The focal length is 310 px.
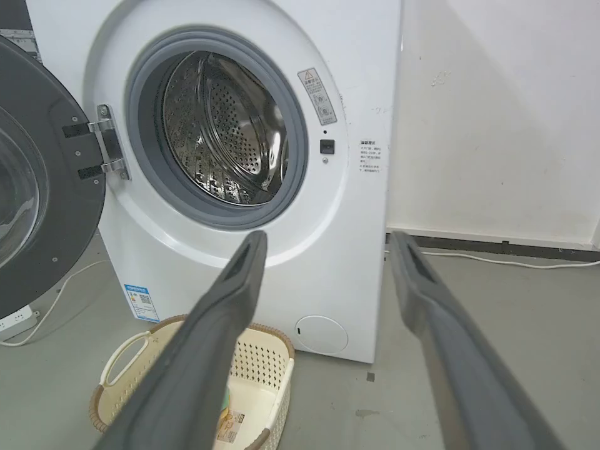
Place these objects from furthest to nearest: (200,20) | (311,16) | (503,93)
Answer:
(503,93)
(200,20)
(311,16)

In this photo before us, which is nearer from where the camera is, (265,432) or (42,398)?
(265,432)

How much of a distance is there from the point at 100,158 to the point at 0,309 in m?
0.300

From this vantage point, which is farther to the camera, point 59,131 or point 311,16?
point 59,131

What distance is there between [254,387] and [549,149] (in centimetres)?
98.5

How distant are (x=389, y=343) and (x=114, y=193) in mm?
682

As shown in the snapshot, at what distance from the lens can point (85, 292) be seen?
97.9cm

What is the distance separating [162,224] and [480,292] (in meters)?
0.846

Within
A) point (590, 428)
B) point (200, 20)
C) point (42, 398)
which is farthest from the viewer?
point (42, 398)

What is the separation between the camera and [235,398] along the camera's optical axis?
619 millimetres

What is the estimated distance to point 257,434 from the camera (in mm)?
560

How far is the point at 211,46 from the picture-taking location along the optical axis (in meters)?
0.452

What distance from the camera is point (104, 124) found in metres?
0.562

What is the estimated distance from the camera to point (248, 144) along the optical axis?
0.896 m

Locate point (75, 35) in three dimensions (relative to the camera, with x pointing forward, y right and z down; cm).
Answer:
(49.9, -36.2, -30.7)

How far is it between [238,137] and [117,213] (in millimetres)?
377

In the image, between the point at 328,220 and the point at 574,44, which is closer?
the point at 328,220

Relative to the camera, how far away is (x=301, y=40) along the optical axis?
411mm

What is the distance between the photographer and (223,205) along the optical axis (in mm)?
652

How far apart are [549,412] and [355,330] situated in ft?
1.280

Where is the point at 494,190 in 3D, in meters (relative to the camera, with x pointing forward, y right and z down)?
(0.906, 0.601, -0.106)

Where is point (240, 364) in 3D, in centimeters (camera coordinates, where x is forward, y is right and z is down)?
(64.2, -12.2, 28.6)

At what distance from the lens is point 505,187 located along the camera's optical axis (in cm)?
89.2
